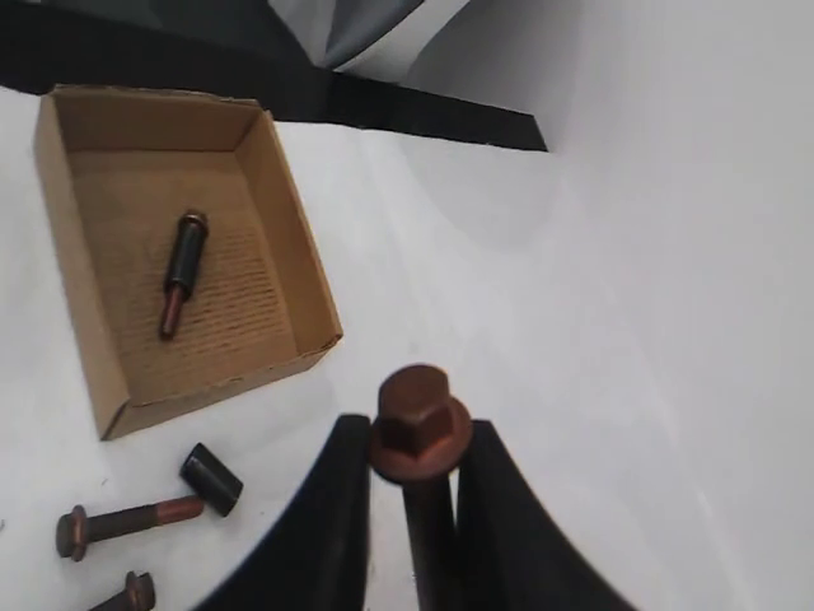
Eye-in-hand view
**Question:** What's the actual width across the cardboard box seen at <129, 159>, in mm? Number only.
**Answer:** 140

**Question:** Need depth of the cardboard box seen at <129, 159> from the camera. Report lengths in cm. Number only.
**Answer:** 38.1

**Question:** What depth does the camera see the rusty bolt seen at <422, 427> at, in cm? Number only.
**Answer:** 9.7

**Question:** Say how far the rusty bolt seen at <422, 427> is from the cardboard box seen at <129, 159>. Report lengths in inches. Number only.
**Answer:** 13.5

